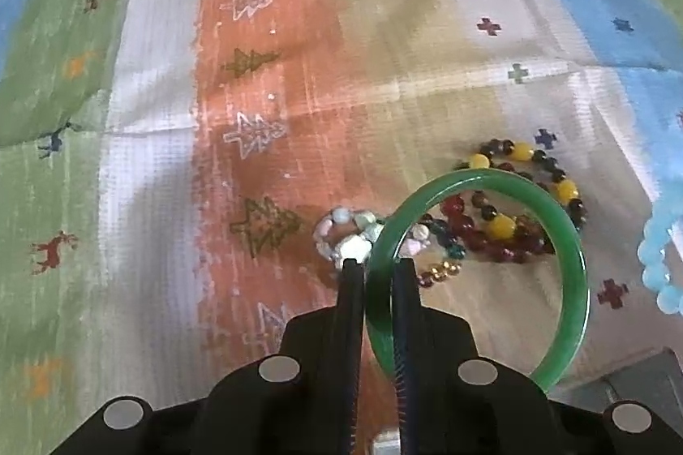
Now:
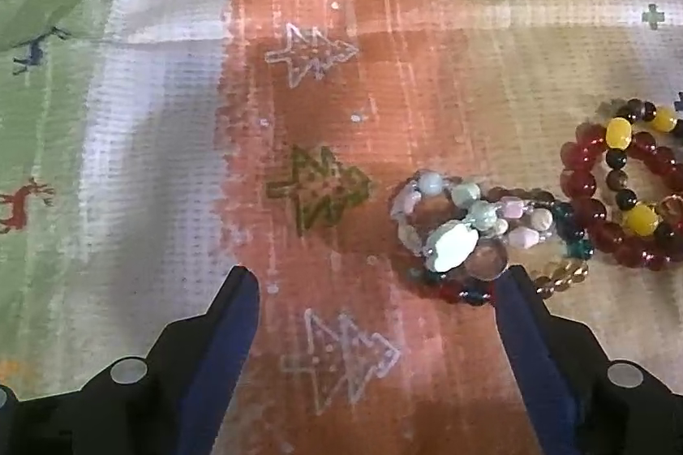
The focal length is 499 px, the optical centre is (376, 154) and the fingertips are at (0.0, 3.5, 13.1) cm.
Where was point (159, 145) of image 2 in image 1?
[153, 204]
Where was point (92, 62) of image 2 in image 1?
[100, 148]
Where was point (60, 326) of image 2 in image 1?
[88, 332]
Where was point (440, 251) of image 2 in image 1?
[345, 257]
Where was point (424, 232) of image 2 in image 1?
[334, 245]
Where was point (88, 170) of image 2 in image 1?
[103, 224]
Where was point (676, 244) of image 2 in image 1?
[532, 242]
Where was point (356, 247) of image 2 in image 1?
[291, 262]
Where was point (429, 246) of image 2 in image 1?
[336, 253]
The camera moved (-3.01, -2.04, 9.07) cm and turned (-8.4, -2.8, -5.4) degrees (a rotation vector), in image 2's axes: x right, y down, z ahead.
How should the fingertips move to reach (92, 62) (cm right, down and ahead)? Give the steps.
Match in image 1: (100, 148)
Lens distortion: too large to triangulate
Depth by eye ≈ 21.2 cm
Right of the camera ≈ -13.8 cm
Down from the camera ≈ -4.5 cm
Offset = (right, down, depth) - fingertips = (-13.8, -4.5, 21.2) - (0.0, 3.5, 13.1) = (-13.8, -8.0, 8.1) cm
Between the fingers? no
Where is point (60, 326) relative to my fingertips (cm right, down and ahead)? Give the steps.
Match in image 1: (88, 332)
Lens distortion: significant, but it mostly cancels in the depth
With the camera's turn undone = (88, 332) rotated by (8.4, 2.8, 5.4) degrees = (118, 225)
Shift in y = 225 - 326 = -101 px
Pixels from centre = 225 - 154 = 71 px
Depth = (focal length × move down - pixels from centre × move ahead) / shift = (499 × (-2.04) - 71 × 9.07) / (-101) = (-1017.96 - 643.97) / (-101) = -1661.93 / (-101) = 16.5 cm
Right of the camera ≈ -12.9 cm
Down from the camera ≈ 7.0 cm
Offset = (right, down, depth) - fingertips = (-12.9, 7.0, 16.5) - (0.0, 3.5, 13.1) = (-12.9, 3.5, 3.4) cm
Between the fingers? no
